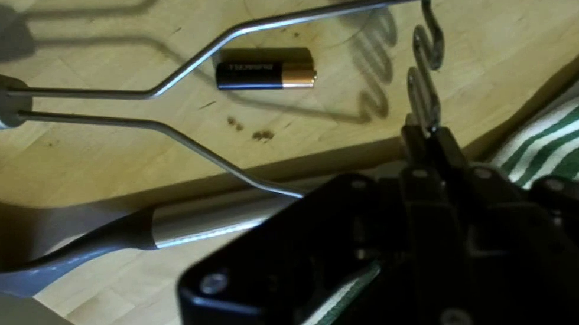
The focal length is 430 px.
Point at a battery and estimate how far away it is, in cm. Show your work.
Pixel: (270, 75)
Edges: (215, 76), (316, 76)
Apparent size = 316 - 215 = 101 px
Real size ≈ 4.9 cm
Depth = focal length × real size / apparent size = 430 × 4.9 / 101 = 20.9 cm
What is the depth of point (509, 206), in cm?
10.5
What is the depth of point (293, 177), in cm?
25.1
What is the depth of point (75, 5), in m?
0.20
